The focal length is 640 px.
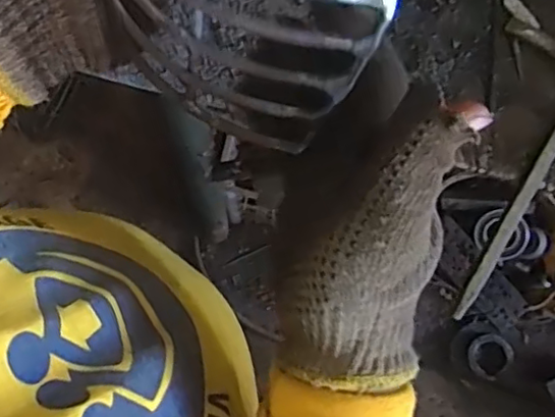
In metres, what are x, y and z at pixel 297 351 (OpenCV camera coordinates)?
(0.009, 0.062, 0.281)

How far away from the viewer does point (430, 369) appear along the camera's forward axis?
124.2 cm

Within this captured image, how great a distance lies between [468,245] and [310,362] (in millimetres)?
912

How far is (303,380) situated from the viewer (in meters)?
0.279

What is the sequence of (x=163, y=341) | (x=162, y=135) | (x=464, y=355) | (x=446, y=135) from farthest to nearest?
(x=162, y=135)
(x=464, y=355)
(x=163, y=341)
(x=446, y=135)

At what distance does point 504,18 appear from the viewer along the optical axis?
491mm

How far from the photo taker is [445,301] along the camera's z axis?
1281mm

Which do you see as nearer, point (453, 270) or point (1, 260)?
point (1, 260)

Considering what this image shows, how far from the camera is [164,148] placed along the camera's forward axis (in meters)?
1.513

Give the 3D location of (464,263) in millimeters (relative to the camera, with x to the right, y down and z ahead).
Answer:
(324, 95, 1134)

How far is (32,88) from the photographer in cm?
32.5

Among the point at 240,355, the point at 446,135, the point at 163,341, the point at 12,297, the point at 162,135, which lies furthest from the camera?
the point at 162,135

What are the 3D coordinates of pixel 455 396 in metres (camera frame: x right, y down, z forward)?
(0.341, 0.359, 1.259)

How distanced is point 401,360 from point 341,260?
0.056m

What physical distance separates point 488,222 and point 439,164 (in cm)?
94.0

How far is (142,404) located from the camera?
270mm

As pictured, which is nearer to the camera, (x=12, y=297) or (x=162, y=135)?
(x=12, y=297)

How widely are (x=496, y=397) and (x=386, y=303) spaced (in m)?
1.082

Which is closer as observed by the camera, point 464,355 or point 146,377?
point 146,377

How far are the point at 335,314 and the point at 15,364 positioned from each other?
0.413ft

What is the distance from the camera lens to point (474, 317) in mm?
1255

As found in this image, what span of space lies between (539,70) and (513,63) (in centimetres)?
1.9

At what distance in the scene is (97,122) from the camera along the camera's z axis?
1470 mm
